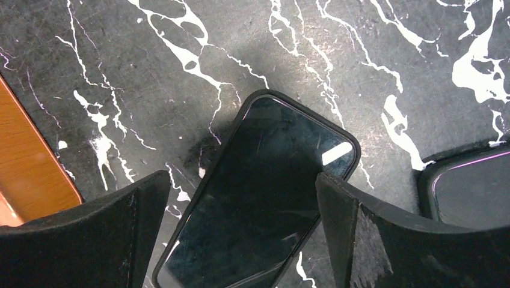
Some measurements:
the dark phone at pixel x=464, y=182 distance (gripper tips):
13.1 centimetres.
